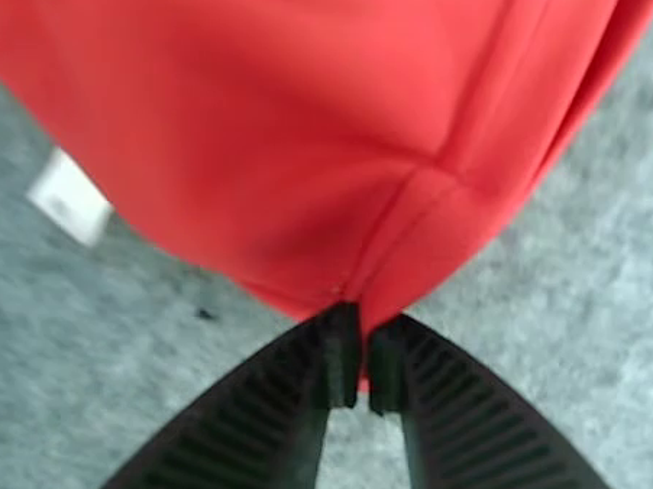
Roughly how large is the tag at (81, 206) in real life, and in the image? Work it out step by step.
Real span ≈ 1.7 cm
Edge pixels: (41, 171), (105, 228)
Span in the image = √((105 − 41)² + (228 − 171)²) = 86 px
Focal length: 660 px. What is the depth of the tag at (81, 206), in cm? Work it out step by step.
Depth = focal length × real span ÷ span in the image = 660 × 1.7 ÷ 86 = 13.0 cm
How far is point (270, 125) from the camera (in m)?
0.124
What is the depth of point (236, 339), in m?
0.135
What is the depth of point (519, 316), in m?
0.133
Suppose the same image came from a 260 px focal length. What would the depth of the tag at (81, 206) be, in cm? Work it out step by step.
Depth = focal length × real span ÷ span in the image = 260 × 1.7 ÷ 86 = 5.1 cm
